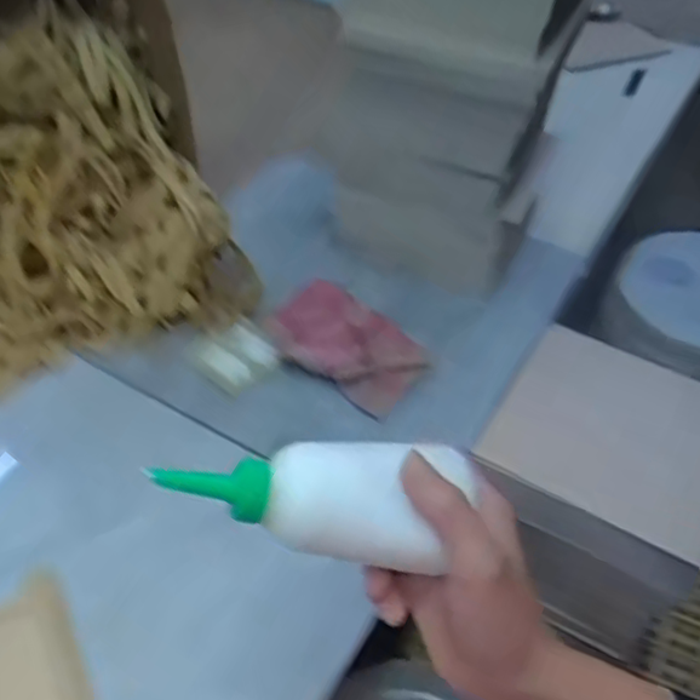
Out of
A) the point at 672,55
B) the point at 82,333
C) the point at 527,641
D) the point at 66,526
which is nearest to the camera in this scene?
the point at 527,641

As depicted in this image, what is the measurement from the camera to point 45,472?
0.578m

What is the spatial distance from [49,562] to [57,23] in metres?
0.488

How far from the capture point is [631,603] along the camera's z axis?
0.609 m

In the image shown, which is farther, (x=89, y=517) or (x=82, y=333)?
(x=82, y=333)

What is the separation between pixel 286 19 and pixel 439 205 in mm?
658

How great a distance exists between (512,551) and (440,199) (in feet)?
1.318

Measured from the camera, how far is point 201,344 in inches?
26.53

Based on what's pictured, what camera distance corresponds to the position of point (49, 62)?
0.675 m

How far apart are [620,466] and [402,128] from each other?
346 mm

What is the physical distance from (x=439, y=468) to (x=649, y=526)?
0.298m

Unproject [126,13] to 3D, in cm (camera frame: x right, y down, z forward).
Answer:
(-21.1, -31.7, 68.0)

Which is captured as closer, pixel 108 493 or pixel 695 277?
pixel 108 493

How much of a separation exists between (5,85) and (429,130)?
377mm

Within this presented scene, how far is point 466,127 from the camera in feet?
1.943

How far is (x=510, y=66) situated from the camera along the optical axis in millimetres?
524

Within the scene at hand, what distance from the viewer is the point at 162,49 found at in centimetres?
67.1

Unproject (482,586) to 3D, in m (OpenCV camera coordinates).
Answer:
(0.060, 0.108, 0.329)

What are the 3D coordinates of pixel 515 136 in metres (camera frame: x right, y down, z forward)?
(0.134, -0.173, 0.583)

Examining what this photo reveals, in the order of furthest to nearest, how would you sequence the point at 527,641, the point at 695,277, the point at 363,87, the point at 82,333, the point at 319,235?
the point at 695,277 → the point at 319,235 → the point at 82,333 → the point at 363,87 → the point at 527,641

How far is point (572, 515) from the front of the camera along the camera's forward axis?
58.0cm

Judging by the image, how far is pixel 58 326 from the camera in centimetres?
66.2

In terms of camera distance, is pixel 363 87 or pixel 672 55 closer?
pixel 363 87
